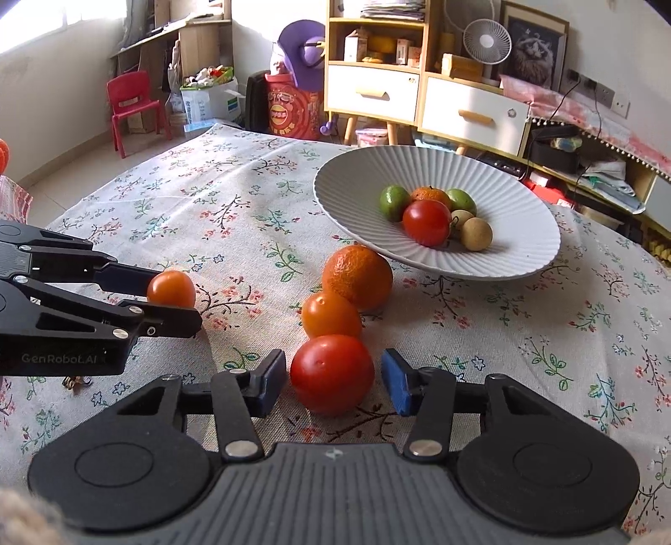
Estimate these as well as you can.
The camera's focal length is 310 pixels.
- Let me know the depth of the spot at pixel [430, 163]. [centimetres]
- 29.8 cm
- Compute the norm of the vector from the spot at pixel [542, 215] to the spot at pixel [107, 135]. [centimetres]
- 260.0 cm
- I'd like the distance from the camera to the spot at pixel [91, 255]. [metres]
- 0.142 m
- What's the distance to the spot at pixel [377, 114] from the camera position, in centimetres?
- 102.6 cm
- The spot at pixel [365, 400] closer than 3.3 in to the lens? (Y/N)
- N
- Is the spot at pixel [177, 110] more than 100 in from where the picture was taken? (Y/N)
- N
